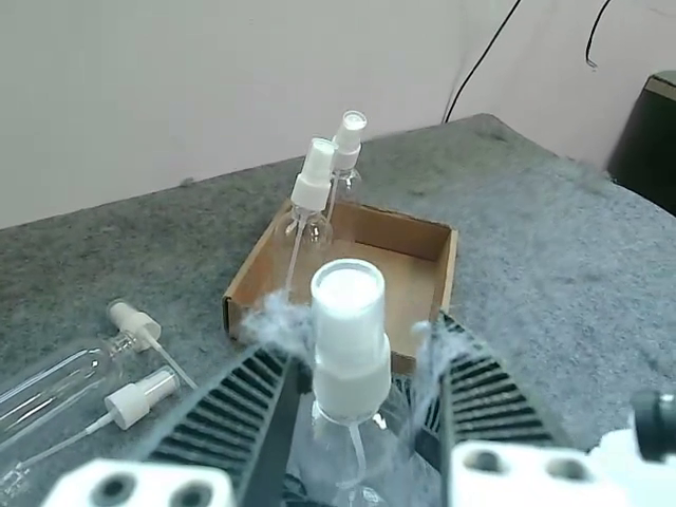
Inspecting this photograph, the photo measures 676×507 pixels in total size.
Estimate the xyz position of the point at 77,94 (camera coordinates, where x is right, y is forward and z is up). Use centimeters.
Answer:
(-21.8, 40.0, 13.3)

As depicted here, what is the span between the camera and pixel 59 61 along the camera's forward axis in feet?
1.242

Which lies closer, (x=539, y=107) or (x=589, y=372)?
(x=589, y=372)

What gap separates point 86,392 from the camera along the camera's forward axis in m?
0.314

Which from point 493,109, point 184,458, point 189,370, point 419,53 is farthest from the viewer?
point 493,109

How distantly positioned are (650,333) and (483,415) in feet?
1.303

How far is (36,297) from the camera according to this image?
0.372m

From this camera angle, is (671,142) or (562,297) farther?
(671,142)

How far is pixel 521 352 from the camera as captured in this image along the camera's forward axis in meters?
0.376

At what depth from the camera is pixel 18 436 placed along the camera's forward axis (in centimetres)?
28.7

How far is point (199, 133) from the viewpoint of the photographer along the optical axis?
48.6 centimetres

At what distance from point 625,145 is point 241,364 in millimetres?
1299

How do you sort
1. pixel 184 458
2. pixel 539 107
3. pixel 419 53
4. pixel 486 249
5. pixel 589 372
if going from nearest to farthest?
pixel 184 458 < pixel 589 372 < pixel 486 249 < pixel 419 53 < pixel 539 107

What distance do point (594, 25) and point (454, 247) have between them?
0.620 meters

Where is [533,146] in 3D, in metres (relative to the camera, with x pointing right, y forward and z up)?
(0.273, 0.667, 0.149)

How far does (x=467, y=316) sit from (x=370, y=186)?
20.5 centimetres

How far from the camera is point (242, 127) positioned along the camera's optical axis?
1.677ft

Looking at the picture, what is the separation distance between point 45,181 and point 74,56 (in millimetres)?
115

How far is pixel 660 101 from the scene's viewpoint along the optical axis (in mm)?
1093

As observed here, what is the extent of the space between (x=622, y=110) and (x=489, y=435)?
46.05 inches

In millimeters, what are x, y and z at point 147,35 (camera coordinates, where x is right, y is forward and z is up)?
(-162, 404, 184)

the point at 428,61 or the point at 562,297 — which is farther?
the point at 428,61

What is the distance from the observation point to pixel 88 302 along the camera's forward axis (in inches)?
14.66
